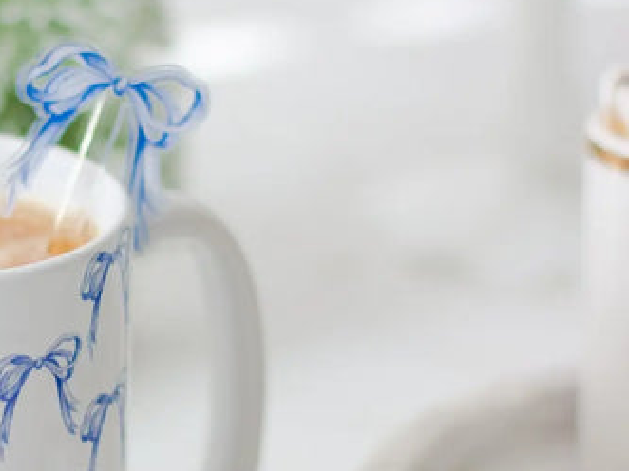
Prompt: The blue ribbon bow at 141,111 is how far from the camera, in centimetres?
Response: Around 60.5 centimetres.

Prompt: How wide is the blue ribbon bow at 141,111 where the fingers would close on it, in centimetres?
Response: Around 3.7 centimetres across.

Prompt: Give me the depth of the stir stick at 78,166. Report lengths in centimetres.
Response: Looks like 61.9 centimetres.

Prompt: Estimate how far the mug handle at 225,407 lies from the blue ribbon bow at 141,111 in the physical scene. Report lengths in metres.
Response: Roughly 0.082 metres.

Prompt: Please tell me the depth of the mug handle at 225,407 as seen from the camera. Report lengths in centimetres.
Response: Depth: 65.3 centimetres.

